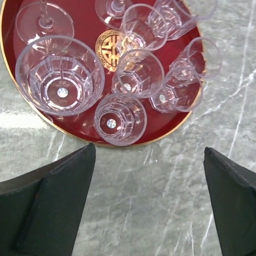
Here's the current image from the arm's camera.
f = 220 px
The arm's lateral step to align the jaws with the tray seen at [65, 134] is 12.4 cm left.
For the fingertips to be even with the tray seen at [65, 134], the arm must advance 9.8 cm.
